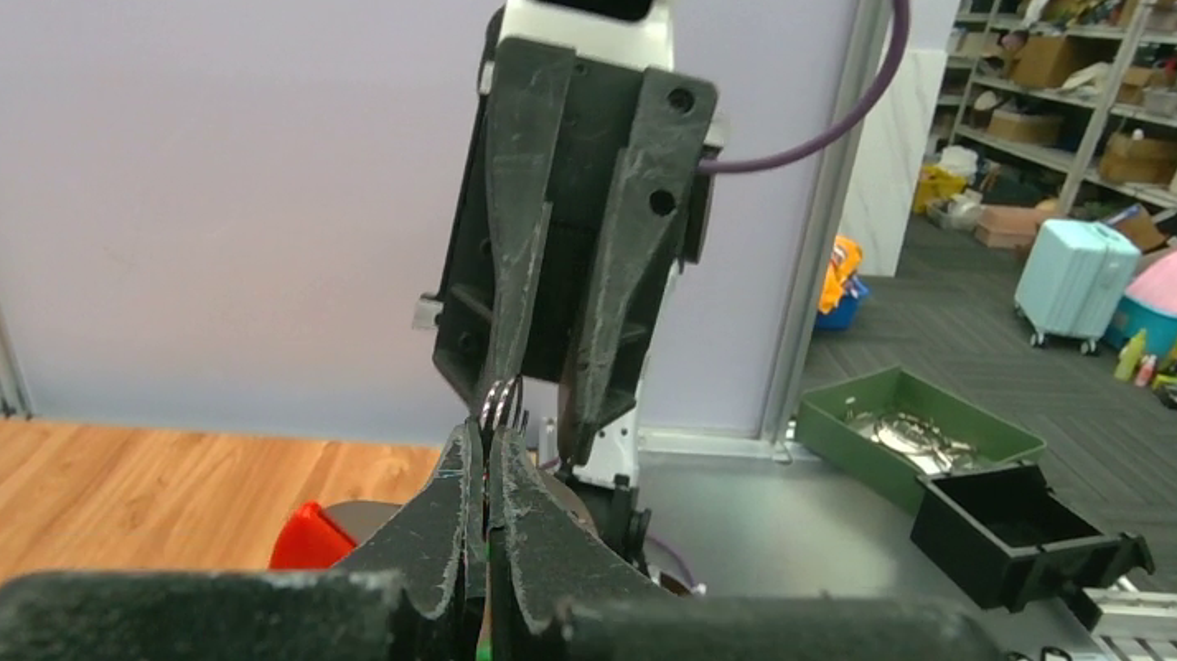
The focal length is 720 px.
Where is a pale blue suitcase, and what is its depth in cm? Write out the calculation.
Location: (1083, 259)
Endpoints: (1054, 335), (1098, 223)
Size in pixels = √((1098 − 1054)² + (335 − 223)²) = 120 px
True size ≈ 52.2 cm
Depth = focal length × true size / size in pixels = 720 × 52.2 / 120 = 313.2 cm
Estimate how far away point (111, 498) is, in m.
0.780
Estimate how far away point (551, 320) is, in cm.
22.5
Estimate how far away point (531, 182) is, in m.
0.196
